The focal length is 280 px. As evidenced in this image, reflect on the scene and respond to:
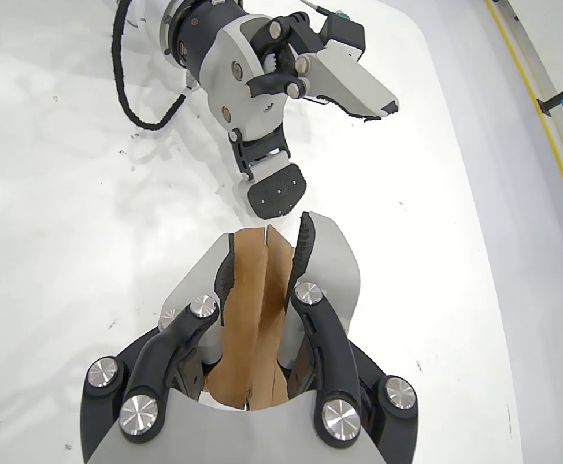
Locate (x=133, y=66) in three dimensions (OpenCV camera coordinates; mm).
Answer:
(-147, -164, 257)

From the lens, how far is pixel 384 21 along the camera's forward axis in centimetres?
44.9

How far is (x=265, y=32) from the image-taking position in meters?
0.170

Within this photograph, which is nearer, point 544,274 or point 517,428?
point 517,428

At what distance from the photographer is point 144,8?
0.195m

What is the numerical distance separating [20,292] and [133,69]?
0.728 ft

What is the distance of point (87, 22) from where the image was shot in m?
0.250

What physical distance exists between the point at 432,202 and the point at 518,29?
314.4cm

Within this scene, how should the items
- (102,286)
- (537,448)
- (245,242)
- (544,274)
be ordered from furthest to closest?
(544,274) → (537,448) → (102,286) → (245,242)

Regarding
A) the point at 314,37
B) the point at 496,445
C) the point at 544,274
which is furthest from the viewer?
the point at 544,274

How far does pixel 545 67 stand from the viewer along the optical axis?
7.005ft

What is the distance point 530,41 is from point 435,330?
3.176m

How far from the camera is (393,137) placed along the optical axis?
0.373 metres

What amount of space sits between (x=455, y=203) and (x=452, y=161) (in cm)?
6.8

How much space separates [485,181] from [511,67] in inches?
54.43

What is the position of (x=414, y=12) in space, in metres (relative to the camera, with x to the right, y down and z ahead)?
(0.880, -1.446, 1.807)

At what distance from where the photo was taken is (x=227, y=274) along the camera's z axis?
10.9 centimetres

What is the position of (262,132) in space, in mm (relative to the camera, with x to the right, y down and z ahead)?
(-16, -78, 215)

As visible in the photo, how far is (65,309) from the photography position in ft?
0.601

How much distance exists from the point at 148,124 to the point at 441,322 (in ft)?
1.192

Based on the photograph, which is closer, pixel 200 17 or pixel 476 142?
pixel 200 17

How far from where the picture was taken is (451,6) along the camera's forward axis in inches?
81.97

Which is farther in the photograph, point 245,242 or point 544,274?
point 544,274
